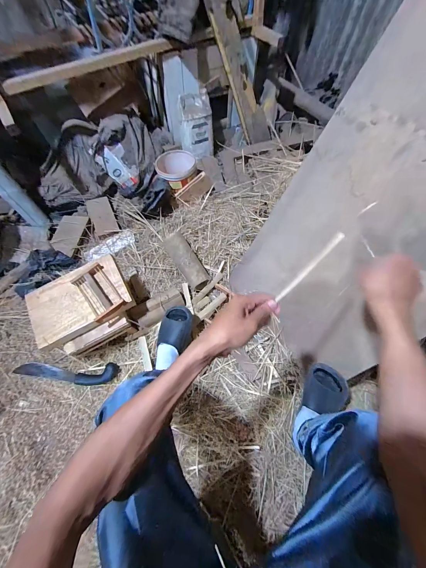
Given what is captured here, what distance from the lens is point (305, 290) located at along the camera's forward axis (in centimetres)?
69.7

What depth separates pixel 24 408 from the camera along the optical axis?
29.87 inches

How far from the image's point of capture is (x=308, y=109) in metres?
1.395

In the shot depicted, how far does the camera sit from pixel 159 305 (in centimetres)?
82.1

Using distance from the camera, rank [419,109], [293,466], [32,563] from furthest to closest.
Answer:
1. [293,466]
2. [419,109]
3. [32,563]

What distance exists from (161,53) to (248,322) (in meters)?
1.170

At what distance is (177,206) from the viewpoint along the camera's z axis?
1047 millimetres

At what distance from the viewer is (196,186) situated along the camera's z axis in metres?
1.046

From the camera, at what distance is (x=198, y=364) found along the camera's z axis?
0.306 meters

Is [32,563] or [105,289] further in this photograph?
[105,289]

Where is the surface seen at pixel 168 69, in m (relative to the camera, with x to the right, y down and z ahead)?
(-0.185, -0.901, 1.001)

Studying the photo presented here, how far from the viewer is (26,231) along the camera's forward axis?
0.987m

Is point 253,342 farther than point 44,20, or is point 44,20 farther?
point 44,20

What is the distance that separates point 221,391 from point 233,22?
1.364m

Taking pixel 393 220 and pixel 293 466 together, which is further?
pixel 293 466

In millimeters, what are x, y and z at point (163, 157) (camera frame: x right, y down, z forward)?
(-228, -578, 1086)

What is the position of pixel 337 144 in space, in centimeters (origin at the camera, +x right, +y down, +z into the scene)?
(29.2, -32.8, 56.1)

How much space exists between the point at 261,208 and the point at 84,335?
0.816 metres

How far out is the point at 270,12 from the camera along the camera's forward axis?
1.341 metres

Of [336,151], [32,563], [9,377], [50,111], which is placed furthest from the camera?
[50,111]

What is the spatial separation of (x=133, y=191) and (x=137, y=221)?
0.155 m

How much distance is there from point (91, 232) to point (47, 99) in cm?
59.1

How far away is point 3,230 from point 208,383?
3.253 ft
